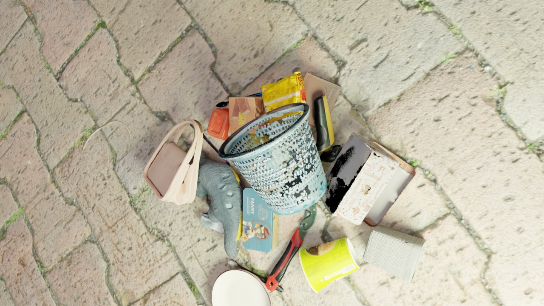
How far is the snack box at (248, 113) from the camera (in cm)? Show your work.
Edge pixels: (230, 97), (230, 134)
Physical size: about 10.1 cm
Apparent size = 134 - 97 = 37 px
Focal length: about 390 px
Distance from the camera = focal length * physical size / apparent size = 390 * 10.1 / 37 = 106.5 cm
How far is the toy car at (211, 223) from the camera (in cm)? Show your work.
Edge pixels: (200, 217), (224, 232)
Physical size: about 8.0 cm
Apparent size = sqrt((224 - 200)^2 + (232 - 217)^2) = 28 px
Distance from the camera = focal length * physical size / apparent size = 390 * 8.0 / 28 = 111.4 cm
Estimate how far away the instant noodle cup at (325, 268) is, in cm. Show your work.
Edge pixels: (303, 272), (355, 252)
Physical size: about 13.6 cm
Apparent size = sqrt((355 - 303)^2 + (272 - 252)^2) = 56 px
Distance from the camera = focal length * physical size / apparent size = 390 * 13.6 / 56 = 94.7 cm
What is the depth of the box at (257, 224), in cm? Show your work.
Edge pixels: (251, 188), (250, 249)
Physical size: about 16.5 cm
Apparent size = sqrt((251 - 250)^2 + (249 - 188)^2) = 61 px
Distance from the camera = focal length * physical size / apparent size = 390 * 16.5 / 61 = 105.5 cm
